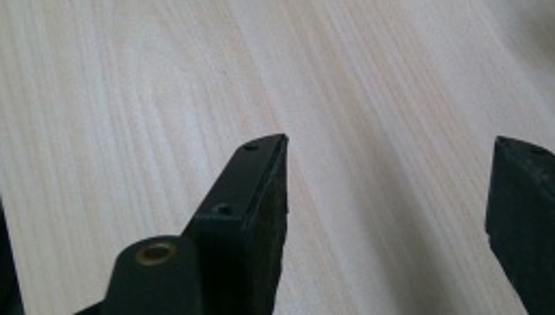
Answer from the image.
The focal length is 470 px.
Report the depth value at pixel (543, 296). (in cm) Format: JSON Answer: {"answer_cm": 7.4}
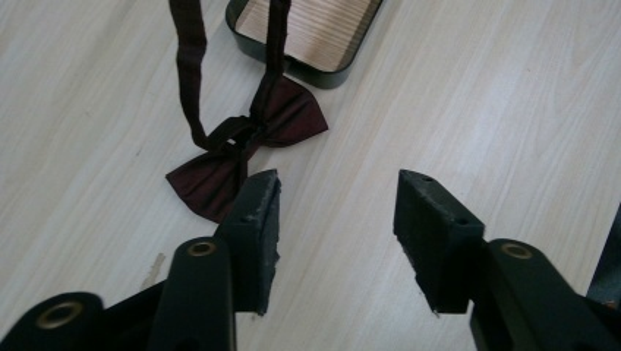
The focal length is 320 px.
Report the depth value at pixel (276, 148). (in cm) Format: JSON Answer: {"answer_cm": 24.2}
